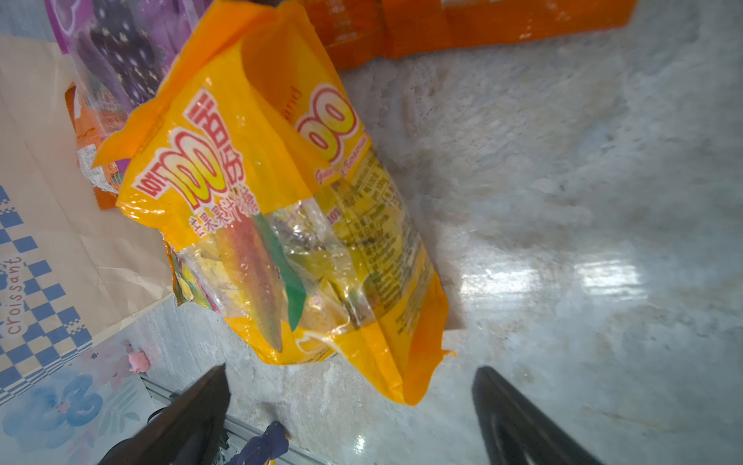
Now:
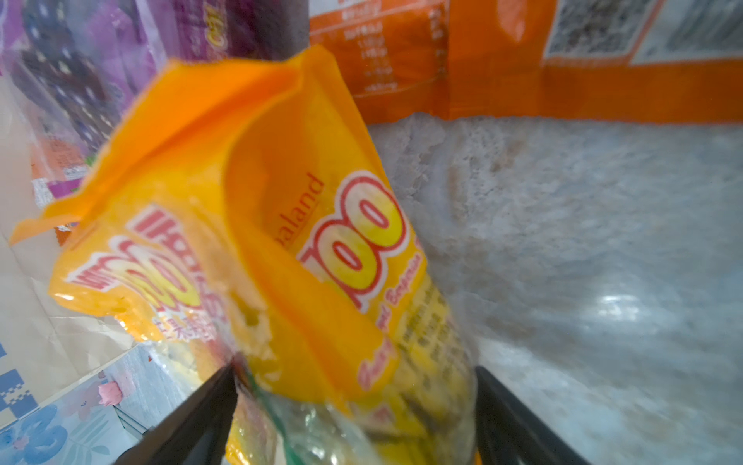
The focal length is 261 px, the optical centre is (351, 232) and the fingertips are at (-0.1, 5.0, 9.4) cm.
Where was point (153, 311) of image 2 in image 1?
[190, 210]
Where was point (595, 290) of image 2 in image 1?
[503, 174]
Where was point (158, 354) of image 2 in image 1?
[193, 259]
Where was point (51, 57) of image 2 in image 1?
[113, 30]
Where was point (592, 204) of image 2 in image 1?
[494, 109]
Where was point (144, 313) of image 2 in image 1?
[184, 216]
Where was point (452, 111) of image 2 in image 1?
[395, 50]
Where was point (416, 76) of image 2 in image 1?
[368, 25]
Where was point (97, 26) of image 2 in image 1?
[147, 4]
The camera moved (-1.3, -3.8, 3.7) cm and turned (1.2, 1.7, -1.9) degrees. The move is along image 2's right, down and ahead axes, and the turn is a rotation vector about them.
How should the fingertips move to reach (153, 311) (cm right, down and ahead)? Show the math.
Same point in image 1: (190, 210)
Lens distortion: small
With the camera's turn undone = (190, 210) rotated by (-1.2, -1.7, 1.9) degrees = (180, 210)
Disparity in y = 210 - 311 = -101 px
Pixels from centre = 210 - 232 = -22 px
Depth = (focal length * move down - pixels from centre * move ahead) / disparity = (261 * (-3.8) - (-22) * 3.7) / (-101) = (-991.8 - (-81.4)) / (-101) = -910.4 / (-101) = 9.0 cm
Right of the camera = (x - centre x) * depth / focal length = (153 - 351) * 9.0 / 261 = -6.8 cm
Down from the camera = (y - centre y) * depth / focal length = (311 - 232) * 9.0 / 261 = 2.7 cm
From the fingertips = (right, down, depth) - fingertips = (-6.8, 2.7, 9.0) - (-0.1, 5.0, 9.4) = (-6.7, -2.3, -0.4) cm
Between the fingers? no
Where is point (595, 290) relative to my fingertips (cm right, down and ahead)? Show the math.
Same point in image 1: (503, 174)
Lens distortion: small, but non-square pixels can throw off triangulation
Depth by eye ~ 8.5 cm
Right of the camera = (x - centre x) * depth / focal length = (595 - 351) * 8.5 / 261 = 7.9 cm
Down from the camera = (y - centre y) * depth / focal length = (290 - 232) * 8.5 / 261 = 1.9 cm
From the fingertips = (right, down, depth) - fingertips = (7.9, 1.9, 8.5) - (-0.1, 5.0, 9.4) = (8.0, -3.1, -0.9) cm
Between the fingers? no
